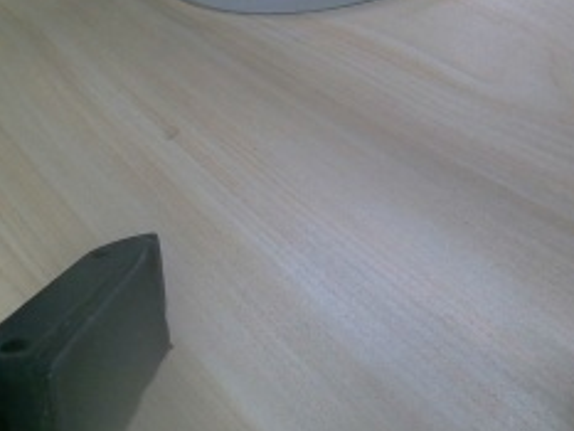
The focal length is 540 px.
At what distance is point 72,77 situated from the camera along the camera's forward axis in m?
0.234

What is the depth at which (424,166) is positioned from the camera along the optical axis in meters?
0.157

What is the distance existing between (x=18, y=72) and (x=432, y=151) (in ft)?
0.620

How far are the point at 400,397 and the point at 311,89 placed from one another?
0.363ft

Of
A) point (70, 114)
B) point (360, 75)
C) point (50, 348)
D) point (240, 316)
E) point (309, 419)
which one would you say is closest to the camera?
point (50, 348)

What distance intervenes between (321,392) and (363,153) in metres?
0.074

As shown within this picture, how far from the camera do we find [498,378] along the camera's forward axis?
11.8cm

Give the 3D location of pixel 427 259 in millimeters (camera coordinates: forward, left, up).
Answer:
(140, -38, -12)

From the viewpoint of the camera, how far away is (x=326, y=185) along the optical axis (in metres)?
0.164

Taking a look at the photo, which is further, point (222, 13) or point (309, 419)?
point (222, 13)

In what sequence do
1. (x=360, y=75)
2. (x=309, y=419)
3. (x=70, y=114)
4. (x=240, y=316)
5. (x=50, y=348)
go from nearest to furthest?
(x=50, y=348) < (x=309, y=419) < (x=240, y=316) < (x=360, y=75) < (x=70, y=114)

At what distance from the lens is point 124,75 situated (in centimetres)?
22.5

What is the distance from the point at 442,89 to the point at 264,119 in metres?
0.061

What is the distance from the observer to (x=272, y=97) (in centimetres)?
19.3

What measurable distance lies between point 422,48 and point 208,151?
0.271 ft

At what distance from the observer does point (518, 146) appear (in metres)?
0.151

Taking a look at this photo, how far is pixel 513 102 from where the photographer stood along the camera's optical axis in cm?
16.0

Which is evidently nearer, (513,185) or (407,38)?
(513,185)

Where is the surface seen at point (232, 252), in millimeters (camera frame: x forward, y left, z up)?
(160, 15, -11)

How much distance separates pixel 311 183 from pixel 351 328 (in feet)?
0.164

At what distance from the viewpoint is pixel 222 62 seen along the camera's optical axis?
211 millimetres

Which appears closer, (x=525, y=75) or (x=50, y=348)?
(x=50, y=348)

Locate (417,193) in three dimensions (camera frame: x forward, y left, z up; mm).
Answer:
(153, -38, 6)
